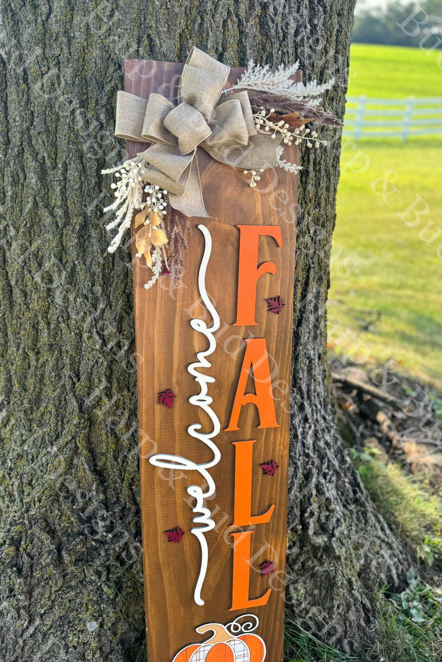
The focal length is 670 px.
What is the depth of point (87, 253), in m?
1.194
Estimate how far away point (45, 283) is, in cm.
121.2
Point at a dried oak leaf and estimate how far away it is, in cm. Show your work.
Pixel: (290, 119)
Opposite edges: (268, 117), (311, 121)
Size in the image = sqrt((311 - 268)**2 + (121 - 117)**2) = 43 px
Physical size ~ 7.1 cm
Distance from the camera = focal length * physical size / size in the image = 670 * 7.1 / 43 = 110.6 cm
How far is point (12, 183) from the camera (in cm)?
117.4
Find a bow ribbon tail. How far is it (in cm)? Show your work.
Pixel: (191, 195)
Opposite edges: (189, 216), (195, 153)
Size in the image = sqrt((195 - 189)**2 + (216 - 153)**2) = 63 px
Physical size ~ 10.3 cm
Distance from the camera = focal length * physical size / size in the image = 670 * 10.3 / 63 = 109.5 cm
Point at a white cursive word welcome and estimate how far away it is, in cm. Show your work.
Pixel: (194, 429)
Opposite edges: (197, 603), (205, 228)
Size in the image = sqrt((205 - 197)**2 + (603 - 228)**2) = 375 px
Physical size ~ 66.5 cm
Distance from the camera = focal length * physical size / size in the image = 670 * 66.5 / 375 = 118.8 cm
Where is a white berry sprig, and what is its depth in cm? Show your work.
Pixel: (285, 130)
Opposite edges: (253, 117), (325, 145)
Size in the image = sqrt((325 - 253)**2 + (145 - 117)**2) = 77 px
Physical size ~ 12.9 cm
Distance from the camera = focal length * physical size / size in the image = 670 * 12.9 / 77 = 112.2 cm
